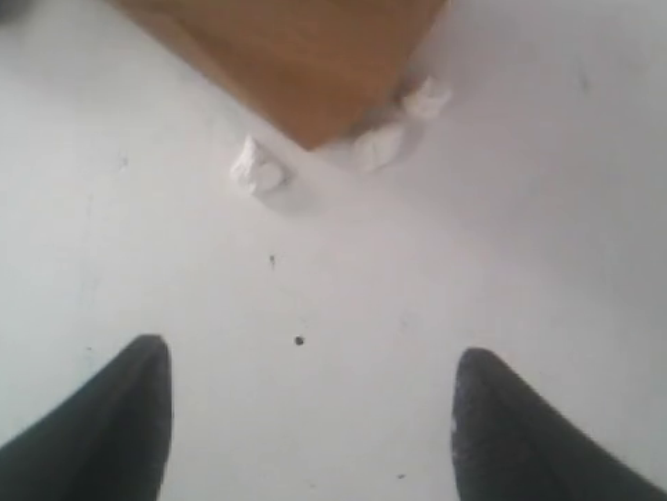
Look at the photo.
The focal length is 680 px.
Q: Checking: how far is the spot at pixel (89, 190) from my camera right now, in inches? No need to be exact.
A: 14 in
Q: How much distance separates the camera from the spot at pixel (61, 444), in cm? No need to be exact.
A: 8 cm
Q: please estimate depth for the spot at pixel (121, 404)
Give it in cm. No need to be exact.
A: 9 cm
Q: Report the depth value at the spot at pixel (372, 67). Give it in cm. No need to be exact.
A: 29 cm
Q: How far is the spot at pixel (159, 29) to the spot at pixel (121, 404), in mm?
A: 247 mm
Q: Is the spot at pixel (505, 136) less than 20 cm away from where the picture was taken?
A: No
